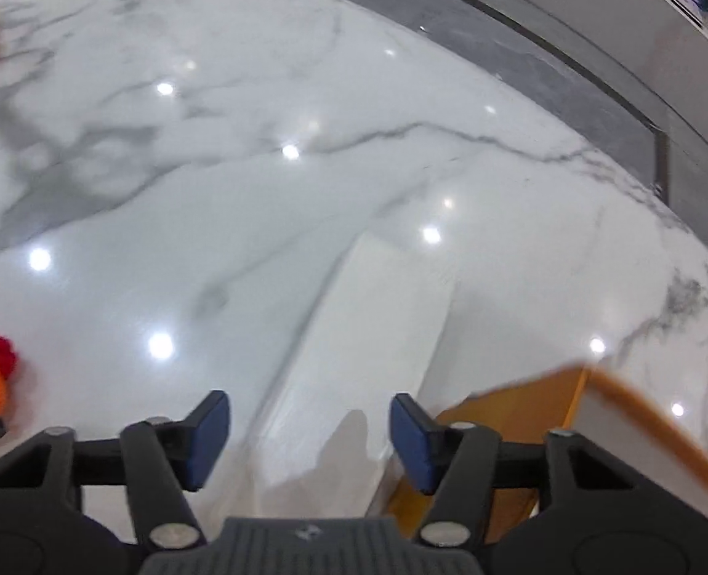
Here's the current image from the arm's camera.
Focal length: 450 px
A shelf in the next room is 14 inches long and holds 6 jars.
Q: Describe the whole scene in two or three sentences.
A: A dark gripper with blue pads on its fingers reaches over a shiny white marble-patterned surface with grey veins and bright light reflections. A long, pale white object lies between the fingers, and part of an open orange-brown container is at the lower right. Something red and orange peeks in at the left edge, and a grey floor shows at the upper right.
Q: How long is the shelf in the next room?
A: The shelf is 14 inches long.
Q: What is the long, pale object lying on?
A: A white marble-patterned surface
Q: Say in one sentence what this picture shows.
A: The picture shows a gripper held over a long white object on a glossy marble-patterned surface, with an orange-brown container beside it.
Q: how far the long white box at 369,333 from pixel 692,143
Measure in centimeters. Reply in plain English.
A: distance from the long white box at 369,333 to pixel 692,143 is roughly 155.9 centimetres
